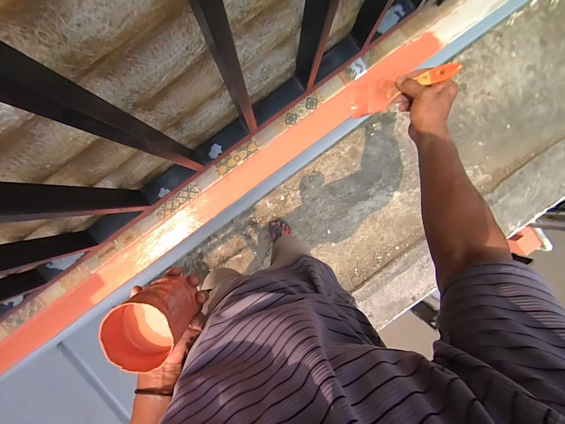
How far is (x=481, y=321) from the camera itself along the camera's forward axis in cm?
24.0

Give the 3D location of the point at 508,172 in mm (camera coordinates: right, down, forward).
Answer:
(1249, -221, 1384)

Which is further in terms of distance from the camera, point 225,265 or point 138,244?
point 225,265

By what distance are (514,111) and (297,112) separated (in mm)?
1522

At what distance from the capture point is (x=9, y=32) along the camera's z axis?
0.16m

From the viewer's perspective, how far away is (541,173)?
4.613ft

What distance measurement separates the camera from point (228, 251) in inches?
54.59

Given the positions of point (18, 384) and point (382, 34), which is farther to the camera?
point (18, 384)

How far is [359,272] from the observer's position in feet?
4.62

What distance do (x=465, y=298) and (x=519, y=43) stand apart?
1.82m

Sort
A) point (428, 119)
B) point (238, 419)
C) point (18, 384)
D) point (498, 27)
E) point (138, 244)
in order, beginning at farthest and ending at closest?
point (498, 27), point (18, 384), point (138, 244), point (428, 119), point (238, 419)

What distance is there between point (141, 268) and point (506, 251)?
66.3 centimetres

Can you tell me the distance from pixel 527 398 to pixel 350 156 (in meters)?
1.29

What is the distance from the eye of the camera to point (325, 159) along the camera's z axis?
136.1 cm

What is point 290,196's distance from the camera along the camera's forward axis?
1366 mm

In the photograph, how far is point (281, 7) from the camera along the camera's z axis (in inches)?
11.80

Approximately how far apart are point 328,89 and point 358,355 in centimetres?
50.9

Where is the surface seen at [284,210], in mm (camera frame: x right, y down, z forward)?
(11, -9, 1370)

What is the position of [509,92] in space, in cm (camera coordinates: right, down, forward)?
(123.3, -64.9, 136.3)

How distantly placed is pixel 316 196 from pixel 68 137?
46.97 inches

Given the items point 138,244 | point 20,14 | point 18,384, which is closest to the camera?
point 20,14

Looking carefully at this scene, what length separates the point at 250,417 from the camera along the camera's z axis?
8.31 inches
